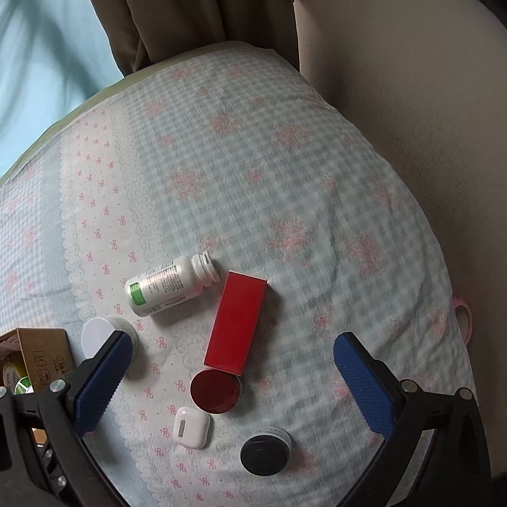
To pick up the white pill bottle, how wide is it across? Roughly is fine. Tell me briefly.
The white pill bottle has a width of 5 cm.
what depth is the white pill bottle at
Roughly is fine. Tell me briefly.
The range from the camera to the white pill bottle is 25 cm.
